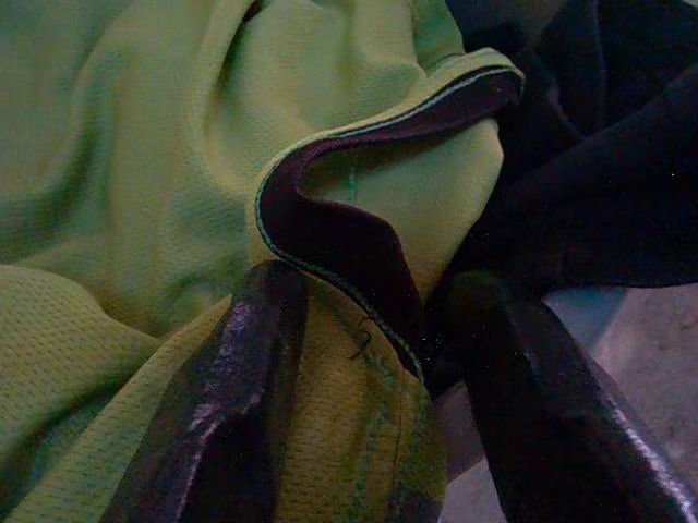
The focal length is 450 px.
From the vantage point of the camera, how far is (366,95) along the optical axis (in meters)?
0.13

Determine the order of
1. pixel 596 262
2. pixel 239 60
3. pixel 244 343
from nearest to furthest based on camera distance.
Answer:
pixel 244 343
pixel 596 262
pixel 239 60

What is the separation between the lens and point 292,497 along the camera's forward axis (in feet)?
0.27

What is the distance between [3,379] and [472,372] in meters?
0.09

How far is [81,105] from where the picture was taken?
14.4cm

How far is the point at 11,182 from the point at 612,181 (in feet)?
0.53

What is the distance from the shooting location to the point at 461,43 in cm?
20.2

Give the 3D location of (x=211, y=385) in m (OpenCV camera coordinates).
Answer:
(-0.019, 0.017, 0.061)

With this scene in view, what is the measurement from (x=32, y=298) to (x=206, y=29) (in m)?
0.10

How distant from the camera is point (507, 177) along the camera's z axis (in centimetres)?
11.7

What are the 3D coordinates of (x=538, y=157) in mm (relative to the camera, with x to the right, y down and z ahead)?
(49, -27, 116)

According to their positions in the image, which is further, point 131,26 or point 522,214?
point 131,26

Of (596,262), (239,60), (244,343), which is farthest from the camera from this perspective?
(239,60)

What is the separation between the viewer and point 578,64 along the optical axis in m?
0.12

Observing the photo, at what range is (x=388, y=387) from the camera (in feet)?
0.31

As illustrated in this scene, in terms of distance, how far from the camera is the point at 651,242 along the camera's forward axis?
84mm

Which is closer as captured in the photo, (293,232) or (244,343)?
(244,343)

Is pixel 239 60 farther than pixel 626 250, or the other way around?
pixel 239 60

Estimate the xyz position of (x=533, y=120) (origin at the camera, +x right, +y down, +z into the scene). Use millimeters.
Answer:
(51, -39, 123)

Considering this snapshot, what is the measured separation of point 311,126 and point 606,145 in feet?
0.25

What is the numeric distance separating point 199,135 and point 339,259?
0.160 feet

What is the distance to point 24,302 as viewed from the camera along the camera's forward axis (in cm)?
8.7

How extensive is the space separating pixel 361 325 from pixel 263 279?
26mm
